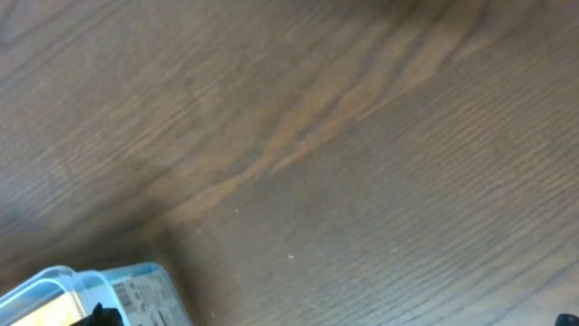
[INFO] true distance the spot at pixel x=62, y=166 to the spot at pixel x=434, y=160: 32 centimeters
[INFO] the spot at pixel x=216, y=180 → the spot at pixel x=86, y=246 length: 14 centimeters
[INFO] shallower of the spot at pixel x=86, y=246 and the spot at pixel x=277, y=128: The spot at pixel x=277, y=128
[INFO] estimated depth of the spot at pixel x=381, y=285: 29 centimeters
